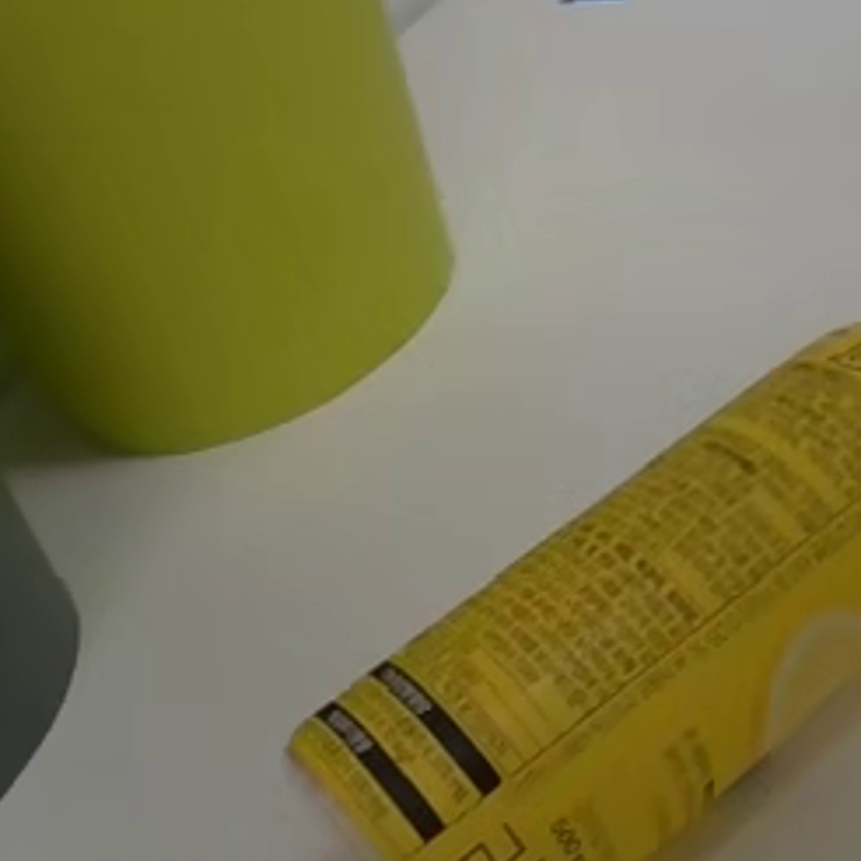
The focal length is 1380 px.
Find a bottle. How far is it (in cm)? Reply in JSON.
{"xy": [694, 649], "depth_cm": 26.0}
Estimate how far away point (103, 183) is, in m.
0.39
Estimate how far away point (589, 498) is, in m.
0.38
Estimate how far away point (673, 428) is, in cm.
39.4
